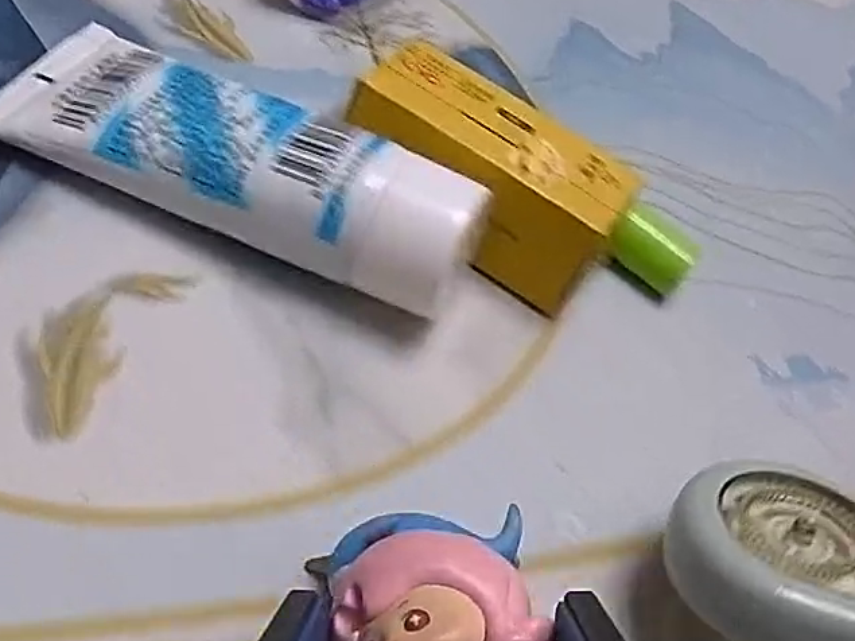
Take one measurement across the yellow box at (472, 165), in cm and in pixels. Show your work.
True size ≈ 7.4 cm
Edge pixels: (355, 86), (606, 256)
Size in pixels = √((606 − 355)² + (256 − 86)²) = 303 px
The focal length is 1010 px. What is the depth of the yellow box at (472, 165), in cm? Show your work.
Depth = focal length × true size / size in pixels = 1010 × 7.4 / 303 = 24.7 cm
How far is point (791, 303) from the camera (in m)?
0.299
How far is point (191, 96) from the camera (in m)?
0.229
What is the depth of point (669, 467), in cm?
24.1
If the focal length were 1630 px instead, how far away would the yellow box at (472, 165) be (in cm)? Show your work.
Depth = focal length × true size / size in pixels = 1630 × 7.4 / 303 = 39.8 cm
